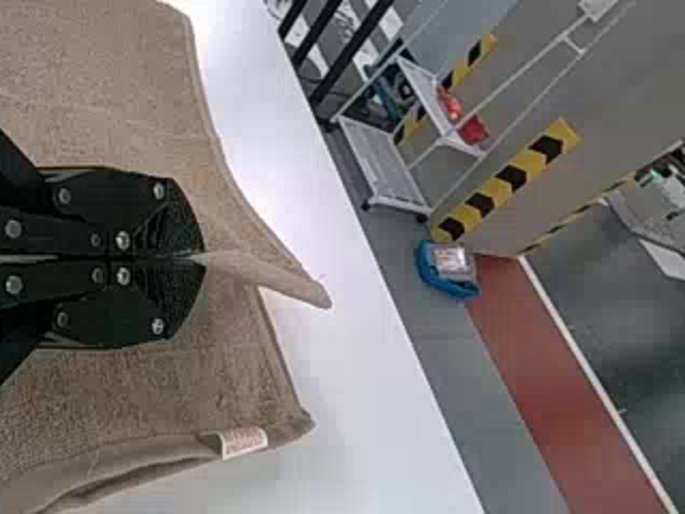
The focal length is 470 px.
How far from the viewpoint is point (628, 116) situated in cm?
185.5

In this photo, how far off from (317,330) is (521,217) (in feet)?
7.19

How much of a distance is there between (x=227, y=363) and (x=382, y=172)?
201.6 centimetres

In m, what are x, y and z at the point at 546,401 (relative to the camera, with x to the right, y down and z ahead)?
(0.935, 0.660, 2.082)

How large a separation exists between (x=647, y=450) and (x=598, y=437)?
0.49 metres

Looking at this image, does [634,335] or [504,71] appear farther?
[634,335]

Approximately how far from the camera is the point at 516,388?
1999 millimetres

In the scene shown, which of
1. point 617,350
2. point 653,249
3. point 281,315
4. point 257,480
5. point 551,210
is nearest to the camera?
point 257,480

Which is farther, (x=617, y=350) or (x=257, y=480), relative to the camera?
(x=617, y=350)

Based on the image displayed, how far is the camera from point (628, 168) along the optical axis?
2250mm

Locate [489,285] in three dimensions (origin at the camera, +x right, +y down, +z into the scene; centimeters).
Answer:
(77.4, 15.2, 242.2)

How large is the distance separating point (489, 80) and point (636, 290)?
10.130 ft

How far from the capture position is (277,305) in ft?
1.17

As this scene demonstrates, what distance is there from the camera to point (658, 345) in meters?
3.57

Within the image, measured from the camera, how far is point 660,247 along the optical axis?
20.150ft

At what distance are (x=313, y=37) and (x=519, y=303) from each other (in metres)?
1.77

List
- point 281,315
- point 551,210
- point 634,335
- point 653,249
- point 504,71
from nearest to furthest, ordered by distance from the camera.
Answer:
point 281,315, point 504,71, point 551,210, point 634,335, point 653,249

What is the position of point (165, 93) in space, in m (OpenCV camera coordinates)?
(-0.146, -0.136, 0.390)

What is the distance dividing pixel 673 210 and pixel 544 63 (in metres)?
5.30

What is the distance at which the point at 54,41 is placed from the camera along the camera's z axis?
0.35 m

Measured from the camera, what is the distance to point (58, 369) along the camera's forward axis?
0.23 meters

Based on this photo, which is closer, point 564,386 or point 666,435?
point 564,386

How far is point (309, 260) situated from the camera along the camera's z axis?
0.41 meters
